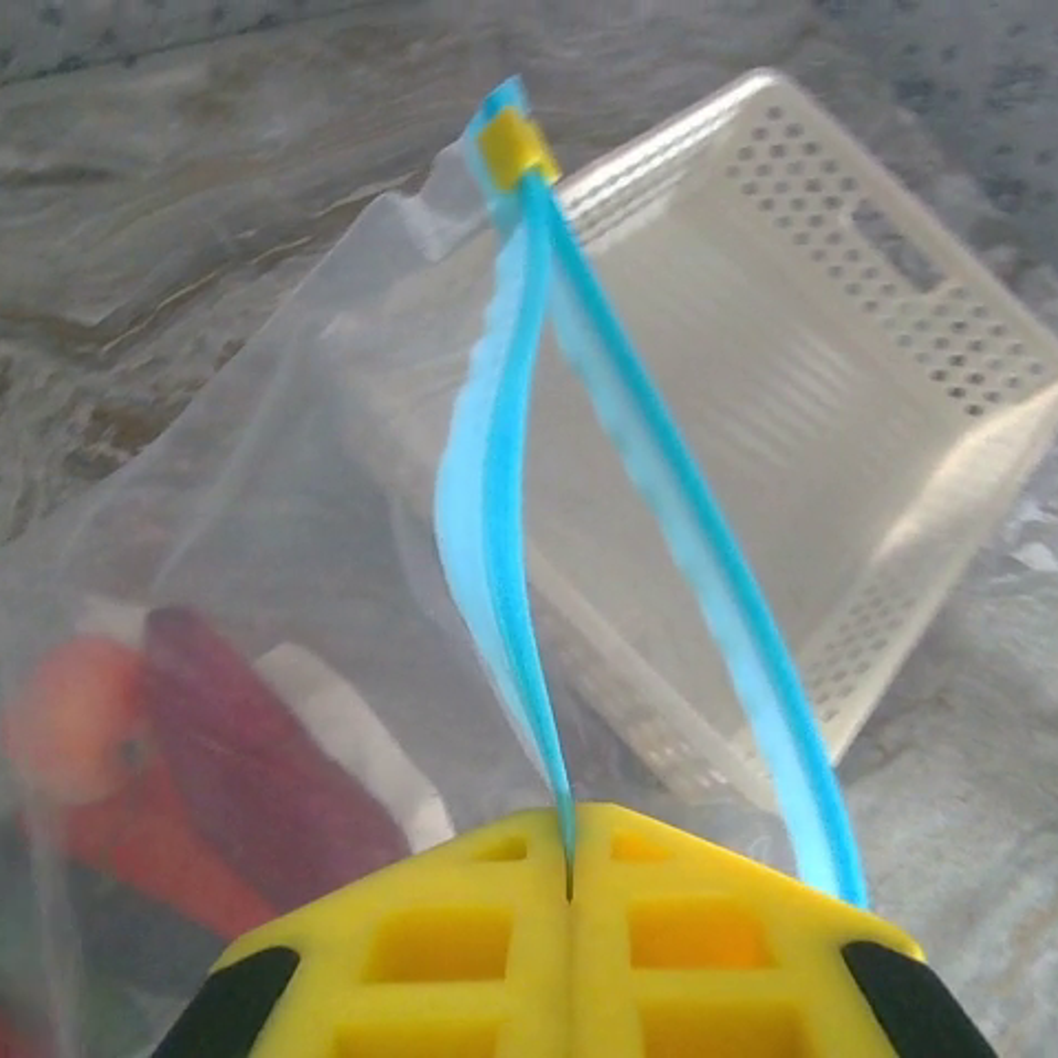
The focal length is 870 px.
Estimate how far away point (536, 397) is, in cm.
44.6
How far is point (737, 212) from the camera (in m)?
0.551
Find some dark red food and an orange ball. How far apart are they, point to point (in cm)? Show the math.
Dark red food: at (287, 816), depth ≈ 33.6 cm
Orange ball: at (78, 726), depth ≈ 32.2 cm
Offset across the image ≈ 8.4 cm
Depth offset = 33.6 − 32.2 = 1.4 cm
Straight-line distance = √(offset across the image² + depth offset²) = √(8.4² + 1.4²) = 8.5 cm
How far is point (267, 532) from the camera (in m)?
0.378
